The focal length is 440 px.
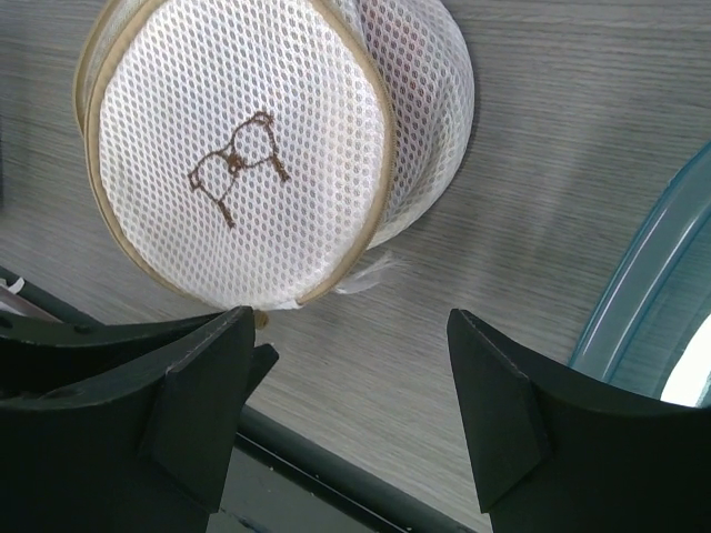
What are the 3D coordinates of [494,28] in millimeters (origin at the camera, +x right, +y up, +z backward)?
(71, 122, -222)

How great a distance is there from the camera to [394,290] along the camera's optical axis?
0.868 ft

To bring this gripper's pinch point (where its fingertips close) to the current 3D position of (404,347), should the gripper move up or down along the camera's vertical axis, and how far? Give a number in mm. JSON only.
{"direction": "down", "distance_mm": 32}

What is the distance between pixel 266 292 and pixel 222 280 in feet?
0.08

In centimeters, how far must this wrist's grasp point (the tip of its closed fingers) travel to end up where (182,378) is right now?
6.9

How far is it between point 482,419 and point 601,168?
0.16m

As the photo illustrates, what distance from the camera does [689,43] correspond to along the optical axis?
18.8cm

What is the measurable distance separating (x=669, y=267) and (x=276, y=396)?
0.849ft

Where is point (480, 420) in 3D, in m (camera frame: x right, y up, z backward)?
(0.032, -0.039, -0.111)

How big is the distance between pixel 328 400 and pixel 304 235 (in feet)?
0.48

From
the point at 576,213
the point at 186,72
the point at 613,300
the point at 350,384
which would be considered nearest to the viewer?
the point at 613,300

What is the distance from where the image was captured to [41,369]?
0.549ft

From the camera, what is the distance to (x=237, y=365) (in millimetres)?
128

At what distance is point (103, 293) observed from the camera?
1.293ft

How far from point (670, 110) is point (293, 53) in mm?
169

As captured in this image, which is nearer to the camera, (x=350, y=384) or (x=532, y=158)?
(x=532, y=158)

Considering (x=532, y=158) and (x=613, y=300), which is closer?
(x=613, y=300)

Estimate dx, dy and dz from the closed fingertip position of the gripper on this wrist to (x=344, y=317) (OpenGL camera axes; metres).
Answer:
(-0.005, -0.015, -0.134)

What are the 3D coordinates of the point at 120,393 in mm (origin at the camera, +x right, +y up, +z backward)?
(-39, -21, -71)

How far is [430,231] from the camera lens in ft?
0.82

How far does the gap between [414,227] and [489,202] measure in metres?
0.04

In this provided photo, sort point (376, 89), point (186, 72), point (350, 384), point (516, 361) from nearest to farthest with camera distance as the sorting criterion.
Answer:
point (516, 361) < point (376, 89) < point (186, 72) < point (350, 384)

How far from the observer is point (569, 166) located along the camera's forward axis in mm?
214

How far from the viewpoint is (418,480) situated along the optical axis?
274mm

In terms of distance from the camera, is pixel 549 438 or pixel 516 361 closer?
pixel 549 438

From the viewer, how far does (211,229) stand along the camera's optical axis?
0.21 m

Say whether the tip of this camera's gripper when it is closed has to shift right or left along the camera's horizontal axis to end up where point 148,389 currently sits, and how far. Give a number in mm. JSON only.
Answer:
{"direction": "left", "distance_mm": 34}
